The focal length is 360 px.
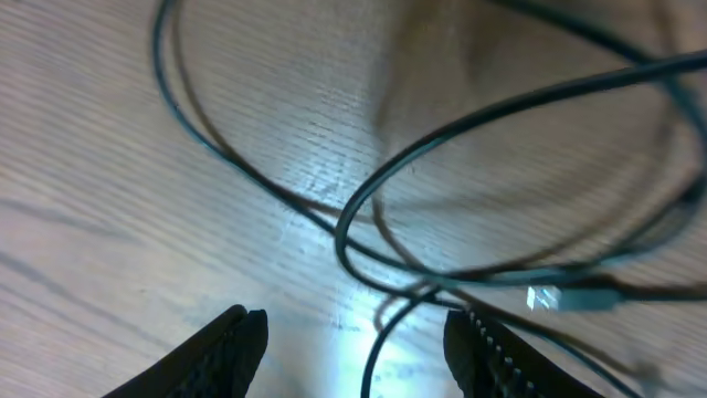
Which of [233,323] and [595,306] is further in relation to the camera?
[595,306]

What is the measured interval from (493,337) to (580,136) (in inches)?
4.76

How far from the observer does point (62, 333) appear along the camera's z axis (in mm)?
248

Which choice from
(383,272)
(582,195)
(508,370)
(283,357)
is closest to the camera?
(508,370)

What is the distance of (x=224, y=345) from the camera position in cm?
7.1

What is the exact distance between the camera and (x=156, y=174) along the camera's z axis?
19.3cm

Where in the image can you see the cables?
[350, 208]

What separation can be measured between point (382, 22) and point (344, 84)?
0.099 ft

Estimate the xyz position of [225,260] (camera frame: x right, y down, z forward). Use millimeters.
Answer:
(-74, 35, 205)

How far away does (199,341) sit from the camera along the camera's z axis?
0.068 metres

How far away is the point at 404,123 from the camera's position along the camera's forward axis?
0.163 metres

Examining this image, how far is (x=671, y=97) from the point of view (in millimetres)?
144

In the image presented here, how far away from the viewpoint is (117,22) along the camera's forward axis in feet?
0.551

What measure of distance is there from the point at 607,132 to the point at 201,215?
20.1cm

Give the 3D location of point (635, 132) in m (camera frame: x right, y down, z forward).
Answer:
(0.118, -0.028, 0.150)

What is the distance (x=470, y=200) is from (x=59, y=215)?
0.236m

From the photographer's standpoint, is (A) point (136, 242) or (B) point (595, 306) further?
(A) point (136, 242)

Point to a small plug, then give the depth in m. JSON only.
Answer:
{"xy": [558, 297], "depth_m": 0.177}

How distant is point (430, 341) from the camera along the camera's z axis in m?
0.202
